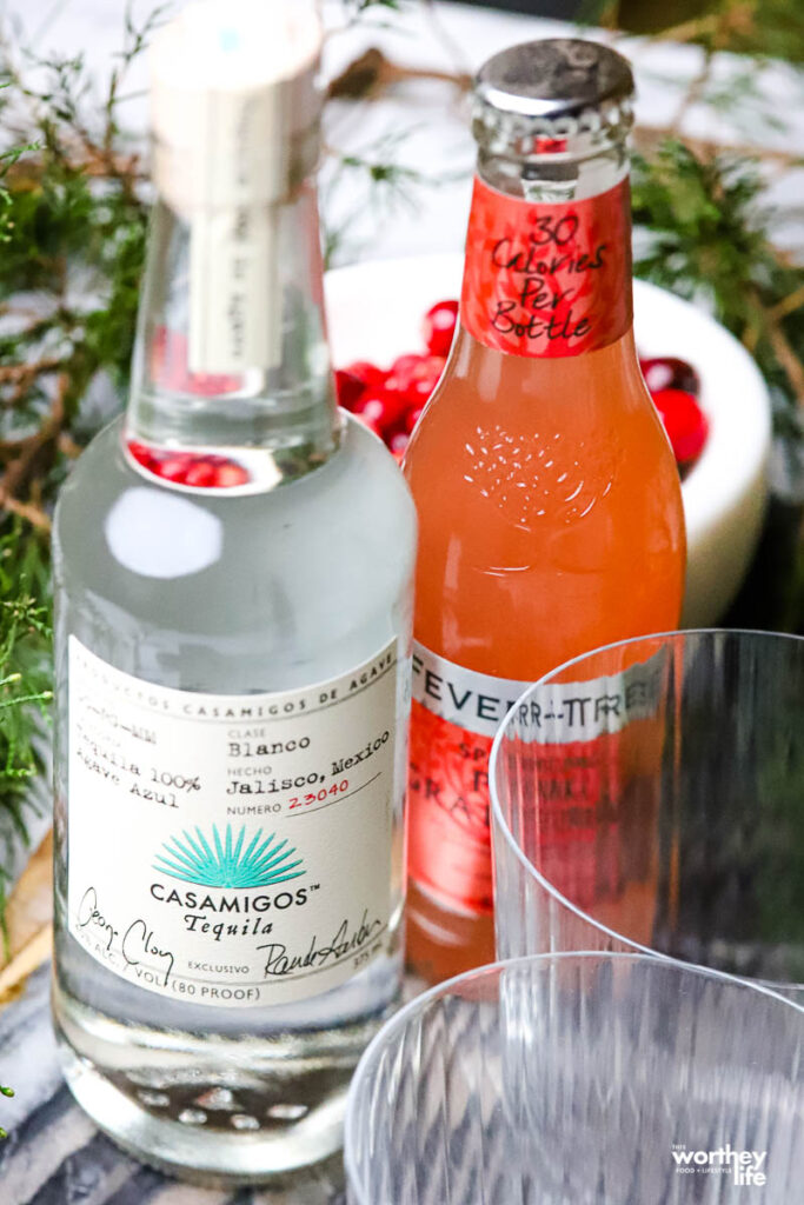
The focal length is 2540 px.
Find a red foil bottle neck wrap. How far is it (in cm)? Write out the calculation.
Position in the image: (547, 272)
Endpoints: (462, 291), (630, 255)
Size in the image = sqrt((630 - 462)**2 + (291 - 255)**2) = 172 px
Actual size ~ 3.2 cm
Distance = focal length * actual size / size in the image = 2540 * 3.2 / 172 = 47.3 cm
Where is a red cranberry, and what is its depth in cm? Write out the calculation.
Position in the image: (683, 421)
Endpoints: (669, 390), (695, 458)
Size in the image = sqrt((695 - 669)**2 + (458 - 390)**2) = 73 px
Actual size ~ 1.8 cm
Distance = focal length * actual size / size in the image = 2540 * 1.8 / 73 = 62.6 cm
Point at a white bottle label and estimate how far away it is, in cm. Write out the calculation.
Position in the image: (234, 832)
Endpoints: (71, 813), (397, 850)
Size in the image = sqrt((397 - 71)**2 + (850 - 813)**2) = 328 px
Actual size ~ 6.0 cm
Distance = focal length * actual size / size in the image = 2540 * 6.0 / 328 = 46.5 cm
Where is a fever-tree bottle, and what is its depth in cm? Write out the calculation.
Position in the image: (529, 459)
Endpoints: (456, 972), (586, 47)
Size in the image = sqrt((586 - 456)**2 + (972 - 47)**2) = 934 px
Actual size ~ 18.5 cm
Distance = focal length * actual size / size in the image = 2540 * 18.5 / 934 = 50.3 cm
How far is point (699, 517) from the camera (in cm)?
57.8
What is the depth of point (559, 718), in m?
0.498
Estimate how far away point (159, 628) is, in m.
0.452
